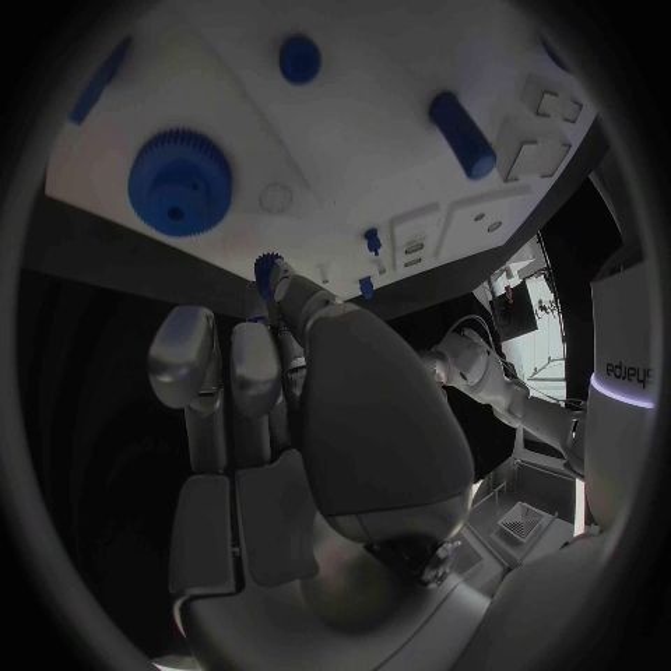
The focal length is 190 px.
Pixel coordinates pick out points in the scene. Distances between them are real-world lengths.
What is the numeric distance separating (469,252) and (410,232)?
0.556ft

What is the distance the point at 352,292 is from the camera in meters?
0.330

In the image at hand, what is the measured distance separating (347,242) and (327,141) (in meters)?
0.110

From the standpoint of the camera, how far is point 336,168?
0.093m

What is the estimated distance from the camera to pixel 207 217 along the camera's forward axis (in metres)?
0.090

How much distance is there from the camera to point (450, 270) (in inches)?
13.12

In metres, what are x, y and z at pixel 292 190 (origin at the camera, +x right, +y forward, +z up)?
(-0.024, 0.112, 0.077)

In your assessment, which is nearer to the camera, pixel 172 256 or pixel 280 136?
pixel 280 136

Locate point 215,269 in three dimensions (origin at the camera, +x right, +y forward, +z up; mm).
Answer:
(-112, 164, 52)

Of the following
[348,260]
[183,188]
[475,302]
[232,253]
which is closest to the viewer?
[183,188]

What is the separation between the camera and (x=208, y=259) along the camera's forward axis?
146 millimetres

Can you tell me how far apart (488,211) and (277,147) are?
0.217 metres

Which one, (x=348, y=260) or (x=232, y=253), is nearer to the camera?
(x=232, y=253)

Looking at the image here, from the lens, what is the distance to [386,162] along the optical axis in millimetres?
99

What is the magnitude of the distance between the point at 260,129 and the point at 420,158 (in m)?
0.102

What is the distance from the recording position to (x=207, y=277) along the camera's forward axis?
0.171 metres

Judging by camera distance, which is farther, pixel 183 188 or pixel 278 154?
pixel 278 154

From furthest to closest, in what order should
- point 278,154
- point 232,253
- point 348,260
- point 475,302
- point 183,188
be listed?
1. point 475,302
2. point 348,260
3. point 232,253
4. point 278,154
5. point 183,188

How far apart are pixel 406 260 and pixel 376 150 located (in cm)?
16.6

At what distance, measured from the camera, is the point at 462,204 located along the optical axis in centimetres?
14.4

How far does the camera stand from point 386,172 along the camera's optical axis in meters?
0.109

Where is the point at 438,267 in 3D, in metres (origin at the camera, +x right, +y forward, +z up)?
(0.198, 0.304, 0.098)

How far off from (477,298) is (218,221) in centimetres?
180.0
